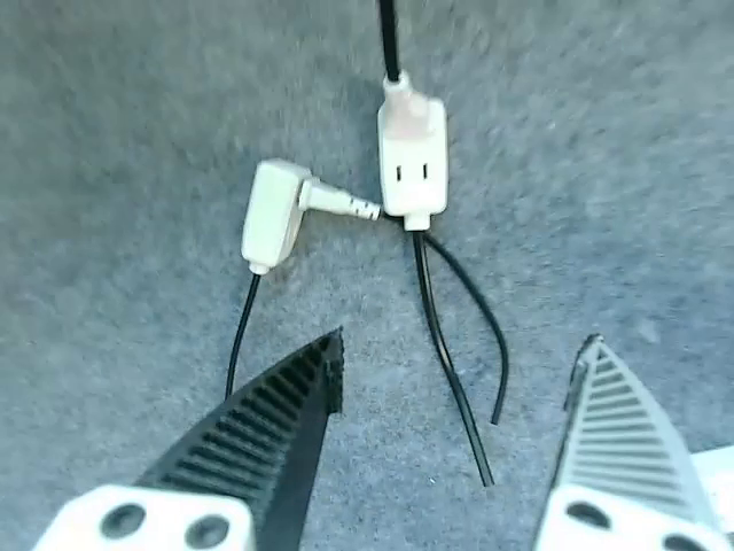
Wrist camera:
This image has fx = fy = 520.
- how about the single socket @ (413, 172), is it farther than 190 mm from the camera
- Yes
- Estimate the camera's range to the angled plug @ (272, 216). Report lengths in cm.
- The range from the camera to the angled plug @ (272, 216) is 25.2 cm.
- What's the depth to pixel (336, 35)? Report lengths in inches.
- The depth of pixel (336, 35) is 10.3 in.
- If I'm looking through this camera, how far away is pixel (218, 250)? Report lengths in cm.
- Seen from the camera, pixel (218, 250) lies at a depth of 29.8 cm.
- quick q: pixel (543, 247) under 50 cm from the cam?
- Yes
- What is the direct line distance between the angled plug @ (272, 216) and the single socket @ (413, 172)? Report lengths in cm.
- Between the angled plug @ (272, 216) and the single socket @ (413, 172), the distance is 7.1 cm.
